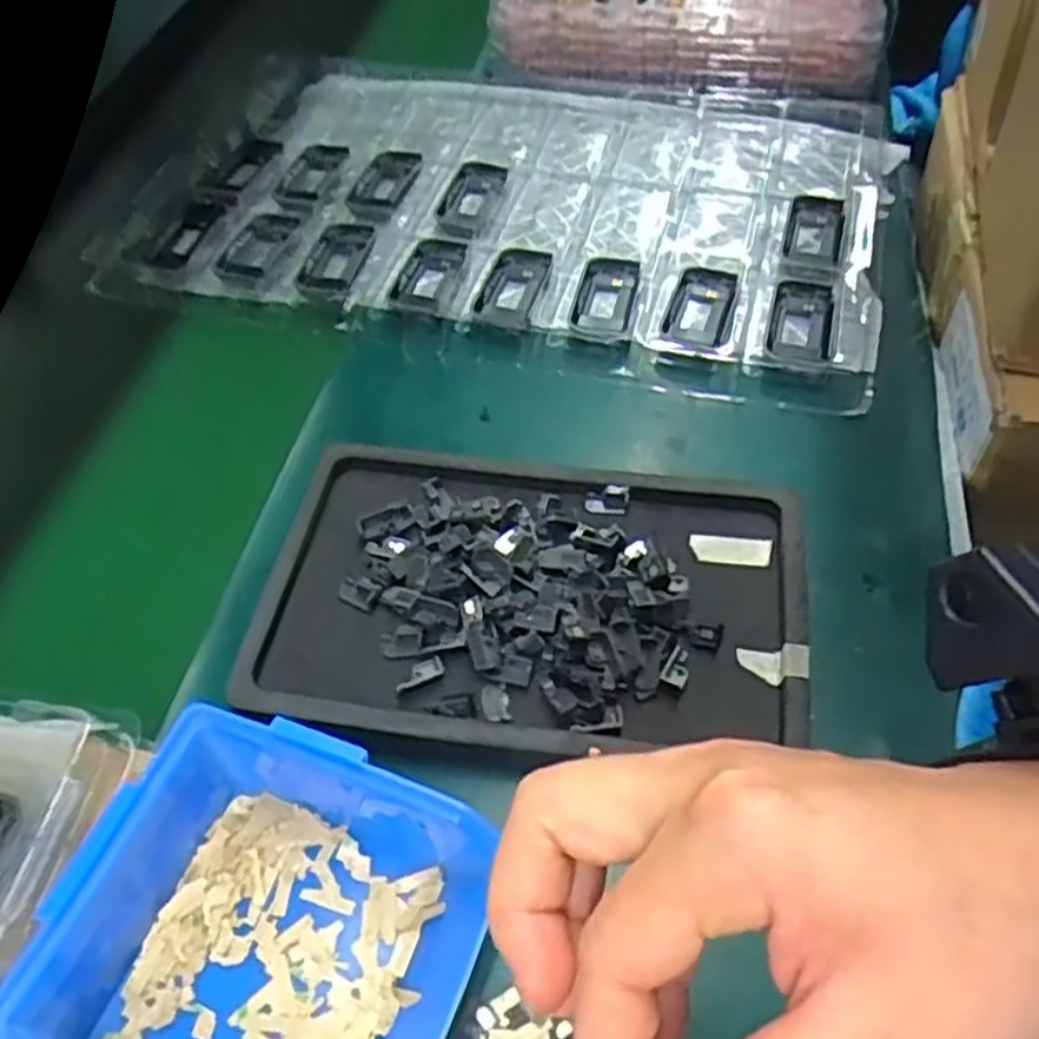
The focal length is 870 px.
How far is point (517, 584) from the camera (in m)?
0.39
